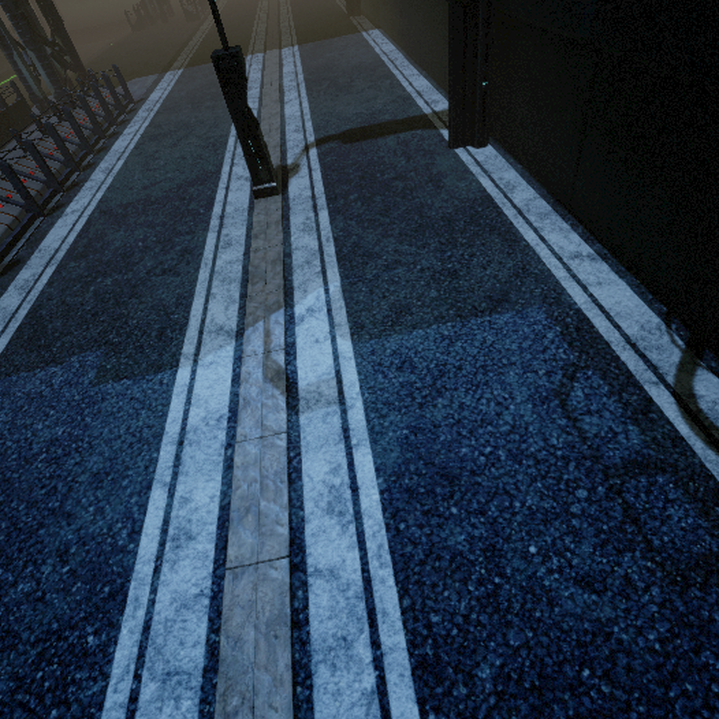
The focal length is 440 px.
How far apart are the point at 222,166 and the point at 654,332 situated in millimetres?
9310

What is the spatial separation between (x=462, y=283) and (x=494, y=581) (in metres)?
3.66

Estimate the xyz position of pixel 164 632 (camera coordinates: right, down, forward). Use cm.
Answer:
(-154, 213, 362)

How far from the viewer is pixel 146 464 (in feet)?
15.4

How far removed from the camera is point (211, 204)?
28.5 feet

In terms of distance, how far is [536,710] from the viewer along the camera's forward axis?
2.99m

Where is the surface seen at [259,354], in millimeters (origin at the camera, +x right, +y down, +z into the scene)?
(-1264, -80, 5521)

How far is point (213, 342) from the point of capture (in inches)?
230

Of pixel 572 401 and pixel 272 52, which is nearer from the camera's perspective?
pixel 572 401

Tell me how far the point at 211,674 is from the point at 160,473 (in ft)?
6.27

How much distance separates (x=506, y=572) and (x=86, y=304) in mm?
6910

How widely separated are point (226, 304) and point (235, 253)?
53.4 inches

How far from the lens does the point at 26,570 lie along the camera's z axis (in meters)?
4.12

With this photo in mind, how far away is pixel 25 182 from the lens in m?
9.72

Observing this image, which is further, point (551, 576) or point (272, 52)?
point (272, 52)

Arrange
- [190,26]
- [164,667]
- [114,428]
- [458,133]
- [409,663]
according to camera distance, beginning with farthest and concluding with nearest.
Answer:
[190,26] > [458,133] > [114,428] > [164,667] > [409,663]

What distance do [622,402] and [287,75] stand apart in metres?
15.7

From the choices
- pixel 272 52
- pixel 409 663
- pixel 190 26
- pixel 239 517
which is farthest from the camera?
pixel 190 26

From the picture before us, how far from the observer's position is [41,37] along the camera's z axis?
14.8 metres

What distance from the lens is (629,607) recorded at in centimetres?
326

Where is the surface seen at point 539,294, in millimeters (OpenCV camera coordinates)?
(2296, -846, 5535)

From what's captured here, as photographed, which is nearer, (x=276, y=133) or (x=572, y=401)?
(x=572, y=401)

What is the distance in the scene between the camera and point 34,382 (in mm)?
5834
